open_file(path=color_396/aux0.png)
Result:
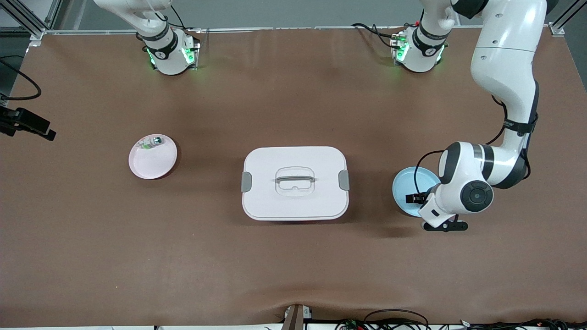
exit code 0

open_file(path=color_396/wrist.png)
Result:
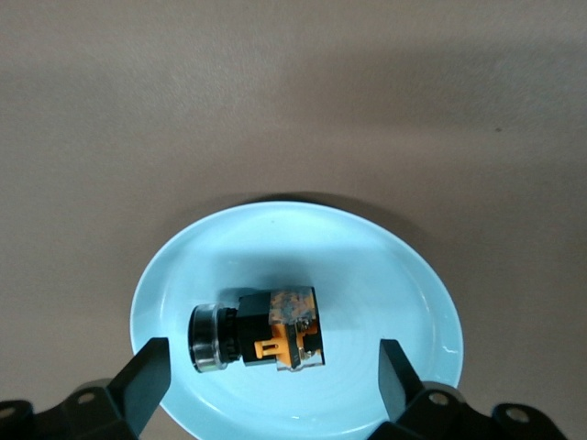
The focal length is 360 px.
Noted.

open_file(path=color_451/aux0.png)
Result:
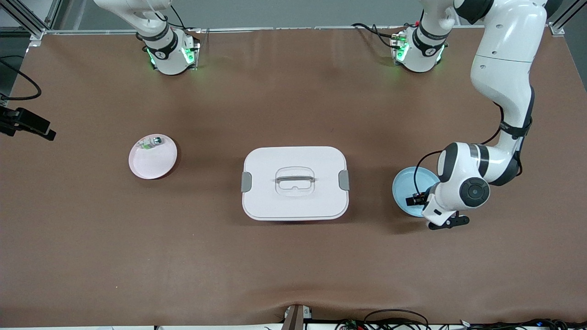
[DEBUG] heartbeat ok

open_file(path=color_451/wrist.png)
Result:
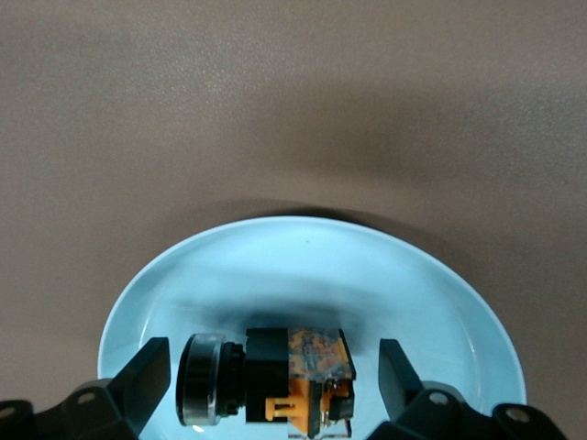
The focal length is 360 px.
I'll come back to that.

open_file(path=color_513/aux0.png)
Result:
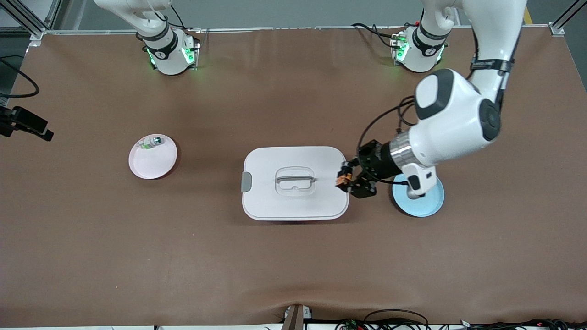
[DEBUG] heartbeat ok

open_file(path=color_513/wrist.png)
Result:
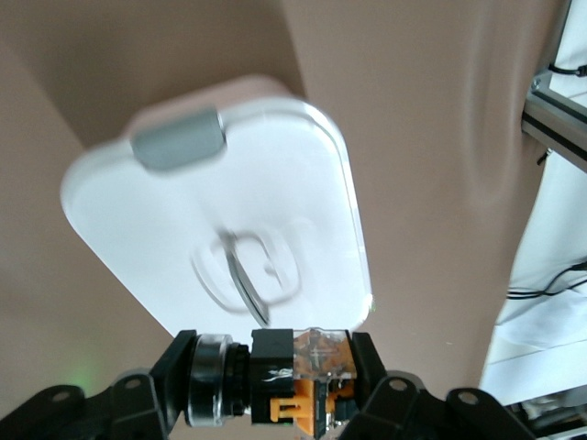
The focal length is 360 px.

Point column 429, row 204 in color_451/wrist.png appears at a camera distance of 5 in.
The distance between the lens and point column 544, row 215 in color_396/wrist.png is 7 in.
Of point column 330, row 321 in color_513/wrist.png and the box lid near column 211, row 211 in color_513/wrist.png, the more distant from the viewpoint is point column 330, row 321 in color_513/wrist.png.
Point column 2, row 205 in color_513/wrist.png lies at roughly 17 in from the camera.
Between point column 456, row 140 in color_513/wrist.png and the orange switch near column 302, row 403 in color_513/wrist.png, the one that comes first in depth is the orange switch near column 302, row 403 in color_513/wrist.png.
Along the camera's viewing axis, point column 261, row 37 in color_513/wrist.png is 14 in out.
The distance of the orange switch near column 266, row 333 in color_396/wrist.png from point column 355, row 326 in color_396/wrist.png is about 2 in.
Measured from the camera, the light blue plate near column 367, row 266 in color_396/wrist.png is 7 in away.
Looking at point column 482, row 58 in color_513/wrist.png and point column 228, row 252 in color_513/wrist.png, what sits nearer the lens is point column 228, row 252 in color_513/wrist.png.
